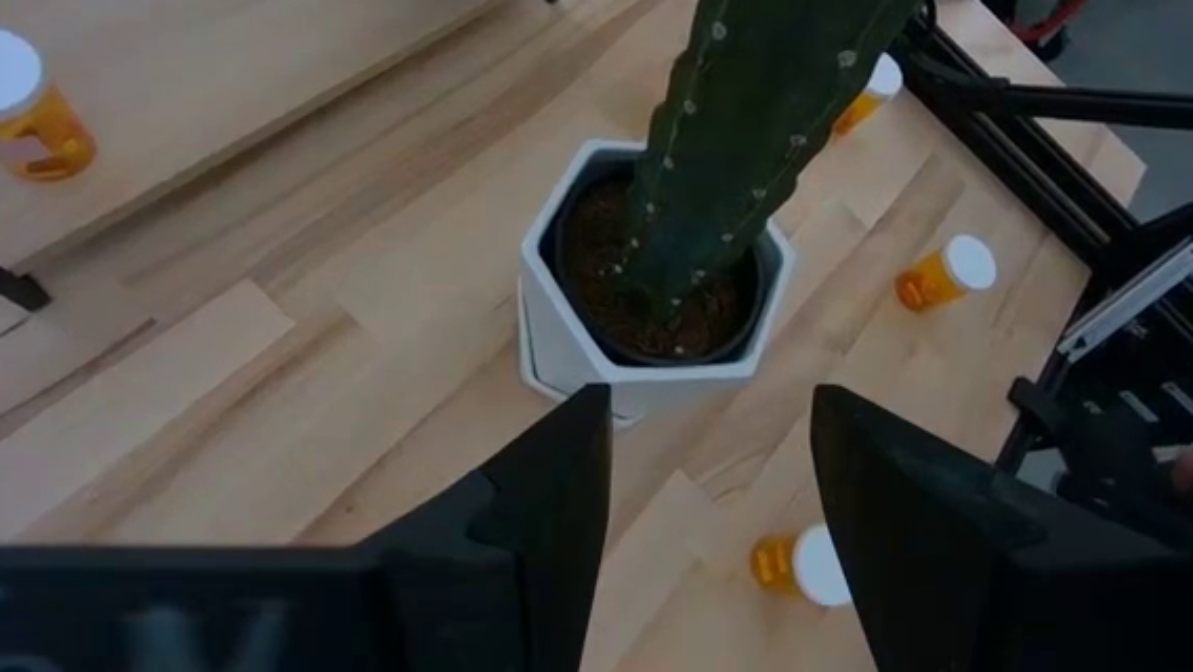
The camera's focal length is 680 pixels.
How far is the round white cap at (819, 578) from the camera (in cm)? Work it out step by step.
True size ≈ 4.4 cm
Opposite edges: (804, 531), (829, 605)
Apparent size = √((829 - 804)² + (605 - 531)²) = 78 px
Depth = focal length · true size / apparent size = 680 · 4.4 / 78 = 38.4 cm
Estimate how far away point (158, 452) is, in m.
0.363
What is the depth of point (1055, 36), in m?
2.248
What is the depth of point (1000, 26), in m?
0.743
